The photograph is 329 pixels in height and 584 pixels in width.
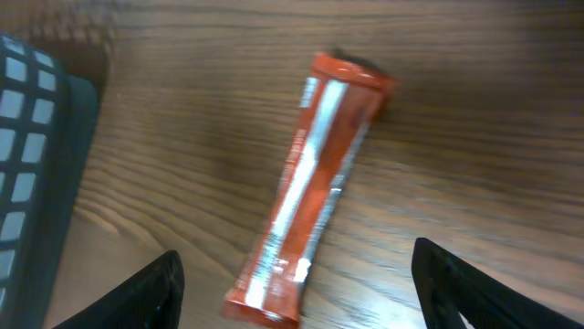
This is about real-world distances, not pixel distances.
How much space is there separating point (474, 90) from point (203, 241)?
0.680 ft

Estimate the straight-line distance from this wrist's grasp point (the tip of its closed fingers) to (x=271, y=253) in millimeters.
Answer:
80

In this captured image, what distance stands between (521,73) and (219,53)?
207 millimetres

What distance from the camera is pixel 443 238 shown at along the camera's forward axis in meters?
0.161

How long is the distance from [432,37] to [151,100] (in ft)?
0.770

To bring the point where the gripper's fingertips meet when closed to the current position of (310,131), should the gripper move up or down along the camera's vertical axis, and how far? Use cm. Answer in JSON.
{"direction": "up", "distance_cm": 5.4}

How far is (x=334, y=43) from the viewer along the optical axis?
0.203 metres

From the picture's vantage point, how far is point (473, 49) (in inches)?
6.51

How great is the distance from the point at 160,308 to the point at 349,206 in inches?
5.04

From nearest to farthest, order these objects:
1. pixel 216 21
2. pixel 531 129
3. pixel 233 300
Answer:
pixel 531 129 < pixel 233 300 < pixel 216 21

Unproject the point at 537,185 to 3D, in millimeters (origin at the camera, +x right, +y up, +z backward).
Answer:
(124, -11, -146)

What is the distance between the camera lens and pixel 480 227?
6.06 inches

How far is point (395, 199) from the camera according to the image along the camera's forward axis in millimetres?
173

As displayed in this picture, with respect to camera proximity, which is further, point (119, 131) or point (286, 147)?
point (119, 131)

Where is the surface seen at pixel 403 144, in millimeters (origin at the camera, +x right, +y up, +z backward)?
(68, 11, -175)

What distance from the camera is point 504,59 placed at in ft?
0.520

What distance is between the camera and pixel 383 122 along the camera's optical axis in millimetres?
182

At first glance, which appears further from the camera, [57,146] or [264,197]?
[57,146]

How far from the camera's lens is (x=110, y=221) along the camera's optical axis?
0.909ft

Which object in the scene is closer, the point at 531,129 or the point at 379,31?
the point at 531,129

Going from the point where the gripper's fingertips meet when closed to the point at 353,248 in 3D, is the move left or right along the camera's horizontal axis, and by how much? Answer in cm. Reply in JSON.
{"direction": "right", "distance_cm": 3.9}

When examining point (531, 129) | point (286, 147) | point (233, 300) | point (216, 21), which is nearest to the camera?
point (531, 129)

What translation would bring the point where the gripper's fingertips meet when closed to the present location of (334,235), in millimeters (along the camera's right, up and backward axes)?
(29, -10, -92)

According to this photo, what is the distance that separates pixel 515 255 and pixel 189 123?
237mm

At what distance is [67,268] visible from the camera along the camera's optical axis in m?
0.299

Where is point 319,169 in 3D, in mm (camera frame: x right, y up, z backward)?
(18, -4, -171)

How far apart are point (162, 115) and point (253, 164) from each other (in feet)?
0.356
